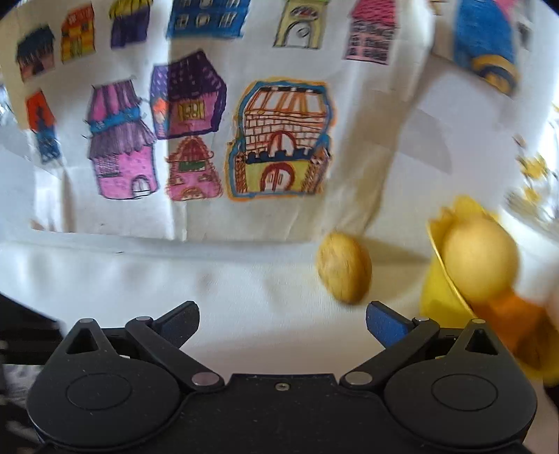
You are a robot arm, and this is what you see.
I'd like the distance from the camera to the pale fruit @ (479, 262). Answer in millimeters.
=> Approx. 129 mm
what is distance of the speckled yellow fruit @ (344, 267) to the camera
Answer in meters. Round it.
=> Approx. 0.23 m
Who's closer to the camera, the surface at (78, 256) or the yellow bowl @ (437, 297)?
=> The yellow bowl @ (437, 297)
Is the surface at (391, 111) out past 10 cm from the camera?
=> Yes
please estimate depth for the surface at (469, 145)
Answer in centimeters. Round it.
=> Approx. 20 cm
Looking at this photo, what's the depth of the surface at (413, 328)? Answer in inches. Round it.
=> Approx. 3 in
